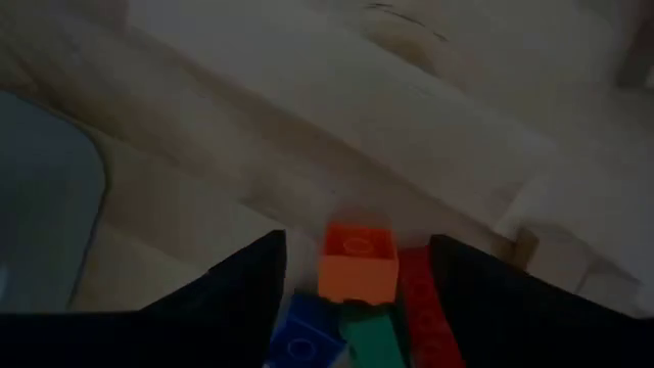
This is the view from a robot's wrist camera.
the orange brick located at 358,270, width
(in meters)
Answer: About 0.031 meters across.
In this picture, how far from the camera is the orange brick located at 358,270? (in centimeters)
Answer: About 13.2 centimeters.
